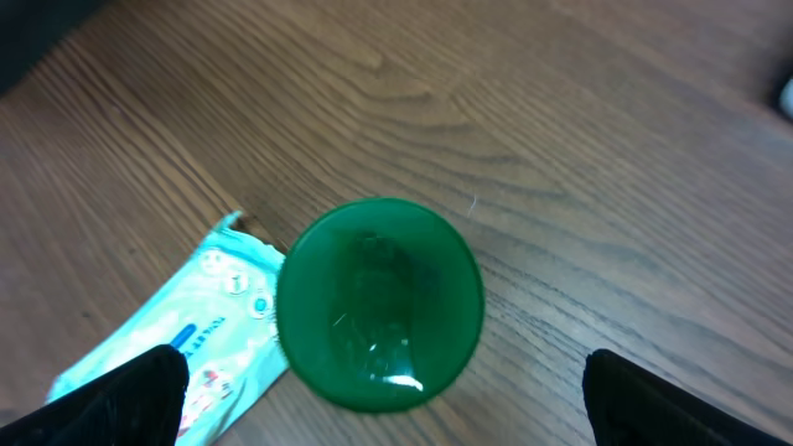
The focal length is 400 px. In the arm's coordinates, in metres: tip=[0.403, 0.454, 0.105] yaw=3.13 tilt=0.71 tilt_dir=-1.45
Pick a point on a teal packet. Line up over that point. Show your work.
Teal packet: pixel (207, 315)
Spot straight below the gripper: (400, 362)
Gap right in the image ~ -0.094 m
Gap up in the image ~ 0.016 m
Image right, in the arm's axes = (cos(yaw), sin(yaw)) = (cos(3.13), sin(3.13)) = (-1.000, 0.012)
Image up, in the arm's axes = (-sin(yaw), cos(yaw)) = (-0.012, -1.000)
Move = gap right * image right + gap up * image up = -0.094 * (-1.000, 0.012) + 0.016 * (-0.012, -1.000) = (0.094, -0.017) m
Target = tip + move = (0.403, 0.454) + (0.094, -0.017) = (0.497, 0.437) m
Distance to move = sqrt(0.094**2 + (-0.017)**2) = 0.096 m
Lined up before moving (within 0.02 m)? 0.096 >= 0.02, so no
